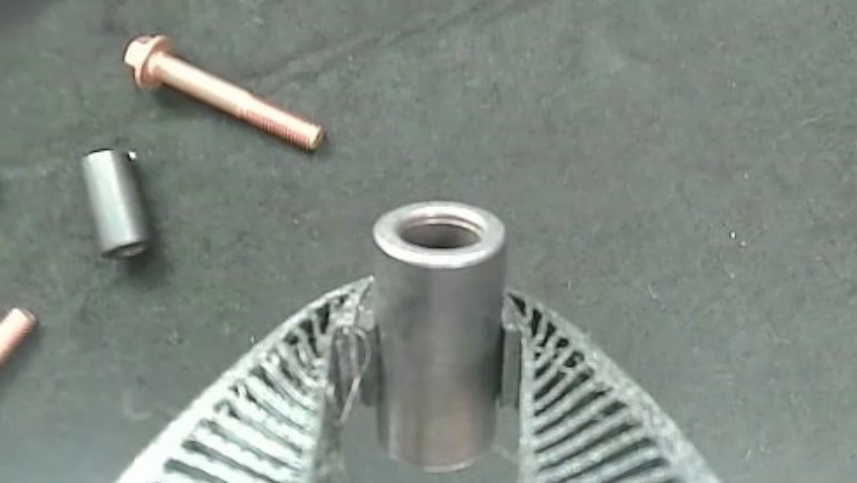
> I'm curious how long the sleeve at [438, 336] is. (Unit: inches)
My estimate is 1.7 inches.
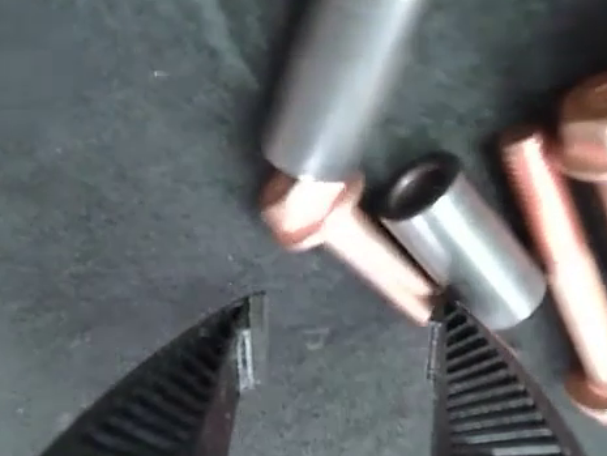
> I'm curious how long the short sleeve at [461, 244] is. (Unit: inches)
My estimate is 1.6 inches.
